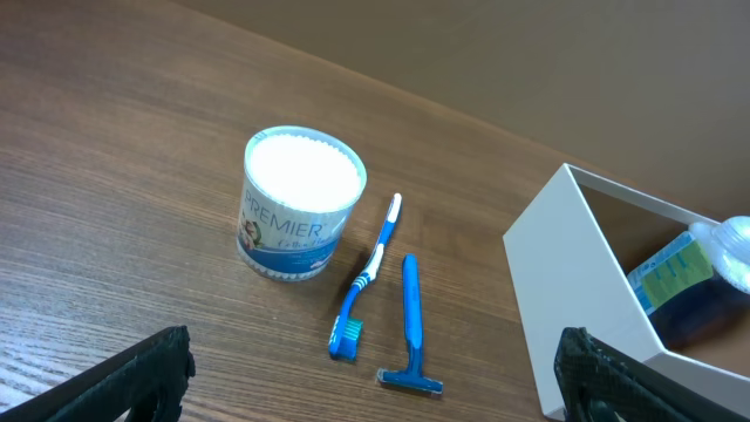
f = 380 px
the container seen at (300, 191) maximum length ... 107 mm
